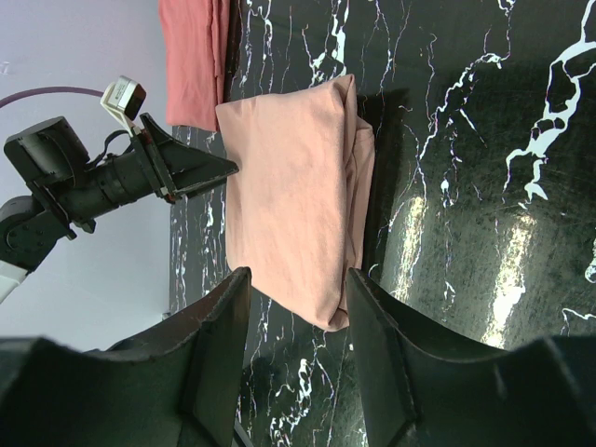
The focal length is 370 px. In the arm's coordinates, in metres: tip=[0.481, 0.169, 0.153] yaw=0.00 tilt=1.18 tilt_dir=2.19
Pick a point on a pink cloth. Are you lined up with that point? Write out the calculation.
Pink cloth: pixel (301, 146)
Going straight down, the gripper lands at: (480, 255)
Gap right in the image ≈ -0.149 m
Gap up in the image ≈ 0.090 m
Image right, in the arm's axes = (cos(yaw), sin(yaw)) = (cos(0.00), sin(0.00)) = (1.000, 0.000)
Image up, in the arm's axes = (-sin(yaw), cos(yaw)) = (0.000, 1.000)
Move = gap right · image right + gap up · image up = -0.149 · (1.000, 0.000) + 0.090 · (0.000, 1.000) = (-0.149, 0.090) m
Goal = tip + move = (0.481, 0.169) + (-0.149, 0.090) = (0.332, 0.259) m
Length of the move = √((-0.149)² + 0.090²) = 0.174 m
Lined up (within 0.02 m)? 0.174 ≥ 0.02, so no
